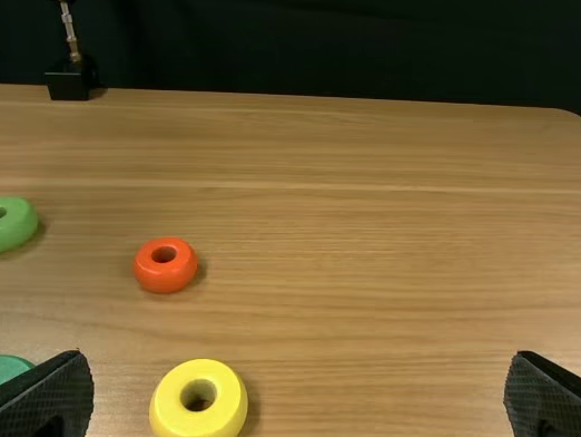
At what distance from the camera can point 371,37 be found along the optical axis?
665 mm

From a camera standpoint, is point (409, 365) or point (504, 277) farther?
point (504, 277)

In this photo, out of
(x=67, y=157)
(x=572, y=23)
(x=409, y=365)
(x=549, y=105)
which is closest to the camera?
(x=409, y=365)

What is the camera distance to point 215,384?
0.223 m

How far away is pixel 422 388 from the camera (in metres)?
0.251

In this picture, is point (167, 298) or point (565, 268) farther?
point (565, 268)

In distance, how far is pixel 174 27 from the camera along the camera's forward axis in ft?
2.188

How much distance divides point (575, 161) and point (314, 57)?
0.399 metres

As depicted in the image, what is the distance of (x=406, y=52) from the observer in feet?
2.220

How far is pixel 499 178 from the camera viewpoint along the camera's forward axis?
45.6 cm

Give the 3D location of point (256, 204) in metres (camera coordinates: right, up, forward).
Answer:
(-0.030, 0.012, 0.390)

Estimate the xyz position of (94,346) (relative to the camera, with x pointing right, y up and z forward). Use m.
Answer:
(-0.118, -0.077, 0.261)

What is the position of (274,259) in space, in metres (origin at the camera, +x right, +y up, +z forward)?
(-0.012, -0.031, 0.334)

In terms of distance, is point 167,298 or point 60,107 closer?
point 167,298

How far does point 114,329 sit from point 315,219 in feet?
0.602

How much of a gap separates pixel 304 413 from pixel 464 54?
24.84 inches

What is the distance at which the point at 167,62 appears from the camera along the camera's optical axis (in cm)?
69.7

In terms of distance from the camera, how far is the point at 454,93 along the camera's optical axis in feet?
2.327

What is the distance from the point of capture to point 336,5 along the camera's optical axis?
641 mm

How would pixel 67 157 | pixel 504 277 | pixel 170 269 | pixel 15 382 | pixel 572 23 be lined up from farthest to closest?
1. pixel 572 23
2. pixel 67 157
3. pixel 504 277
4. pixel 170 269
5. pixel 15 382

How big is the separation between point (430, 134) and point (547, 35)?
1.017ft

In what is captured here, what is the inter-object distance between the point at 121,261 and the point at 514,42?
0.659m

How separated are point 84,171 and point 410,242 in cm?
31.1
